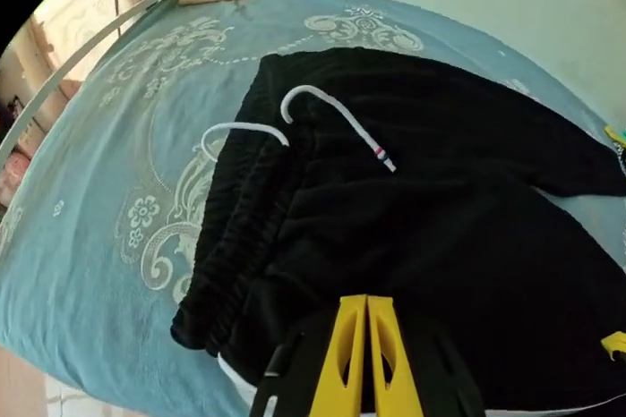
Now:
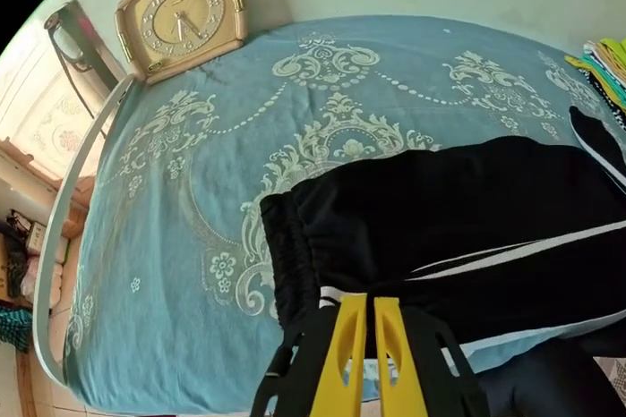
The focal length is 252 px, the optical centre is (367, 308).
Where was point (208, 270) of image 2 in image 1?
[126, 213]
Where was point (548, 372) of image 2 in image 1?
out of view
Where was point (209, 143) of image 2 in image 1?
[199, 70]
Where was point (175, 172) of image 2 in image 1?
[151, 91]
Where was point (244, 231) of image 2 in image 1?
[184, 176]
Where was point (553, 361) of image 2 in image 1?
out of view
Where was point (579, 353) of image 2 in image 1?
out of view
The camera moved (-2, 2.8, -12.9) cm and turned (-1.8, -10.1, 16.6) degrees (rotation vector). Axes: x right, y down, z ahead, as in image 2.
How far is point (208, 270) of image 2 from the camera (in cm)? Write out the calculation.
In image 1: (126, 213)
Lens distortion: too large to triangulate
Depth by eye ≈ 44.0 cm
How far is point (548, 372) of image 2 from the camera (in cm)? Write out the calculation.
In image 1: out of view, so can't triangulate
Depth by eye ≈ 43.7 cm
